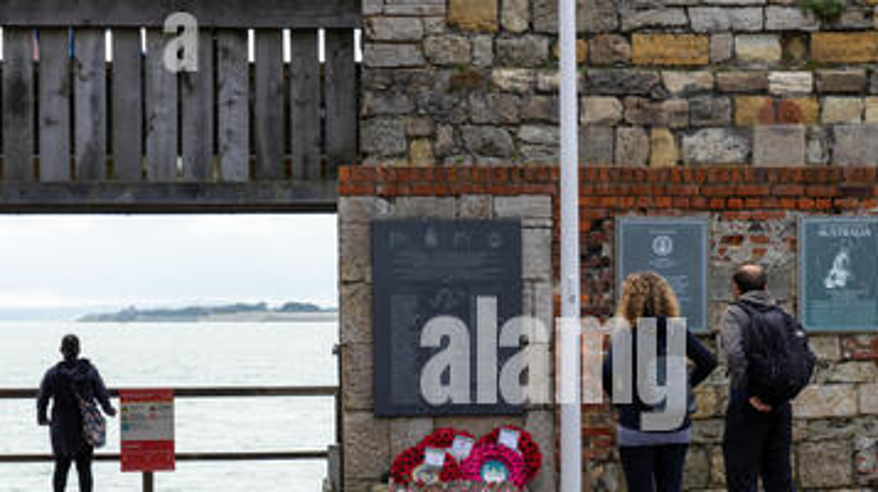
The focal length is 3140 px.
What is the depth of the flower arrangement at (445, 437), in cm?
1920.3
